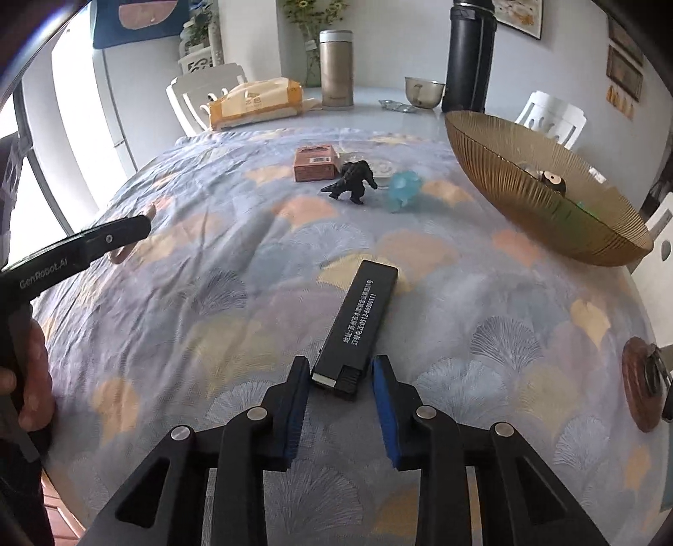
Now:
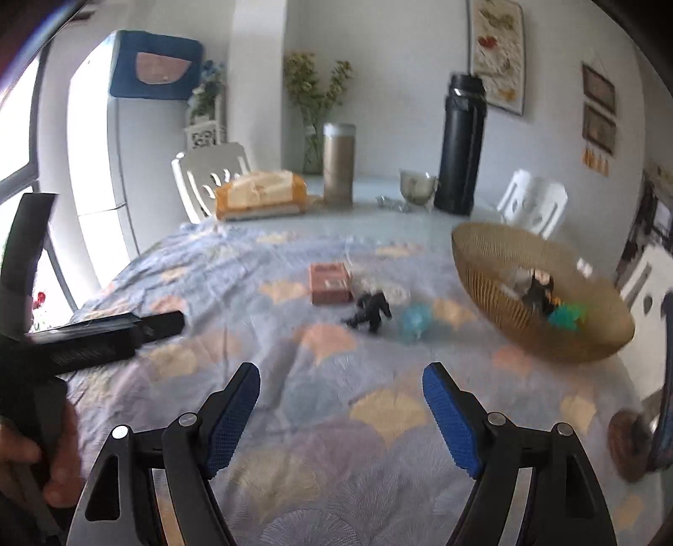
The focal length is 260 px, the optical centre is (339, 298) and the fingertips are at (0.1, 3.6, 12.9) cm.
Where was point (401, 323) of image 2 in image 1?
[387, 193]
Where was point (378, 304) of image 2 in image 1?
[362, 174]
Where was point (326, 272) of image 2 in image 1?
[311, 152]
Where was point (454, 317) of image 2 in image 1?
[450, 196]
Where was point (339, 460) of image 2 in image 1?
[300, 324]
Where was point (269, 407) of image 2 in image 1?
[236, 273]
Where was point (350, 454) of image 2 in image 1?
[312, 318]
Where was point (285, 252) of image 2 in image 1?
[276, 144]
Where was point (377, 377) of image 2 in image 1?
[356, 240]
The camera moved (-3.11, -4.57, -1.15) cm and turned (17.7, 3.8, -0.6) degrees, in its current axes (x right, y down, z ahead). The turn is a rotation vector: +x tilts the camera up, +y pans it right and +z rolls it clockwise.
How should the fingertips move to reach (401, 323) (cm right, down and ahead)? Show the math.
In image 1: (387, 193)
Lens distortion: too large to triangulate
Depth by eye ≈ 25.1 cm
Right of the camera ≈ 6.2 cm
Down from the camera ≈ 2.5 cm
Offset = (right, down, depth) − fingertips = (6.2, 2.5, 25.1) − (0.1, 3.6, 12.9) = (6.1, -1.1, 12.2) cm
Between the fingers? no
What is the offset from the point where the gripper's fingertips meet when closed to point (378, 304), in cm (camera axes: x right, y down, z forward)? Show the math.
In image 1: (362, 174)
Lens distortion: too large to triangulate
Depth by eye ≈ 22.9 cm
Right of the camera = (x − centre x) × depth / focal length = (378 − 339) × 22.9 / 260 = 3.4 cm
Down from the camera = (y − centre y) × depth / focal length = (304 − 298) × 22.9 / 260 = 0.5 cm
Offset = (right, down, depth) − fingertips = (3.4, 0.5, 22.9) − (0.1, 3.6, 12.9) = (3.3, -3.1, 10.0) cm
Between the fingers? no
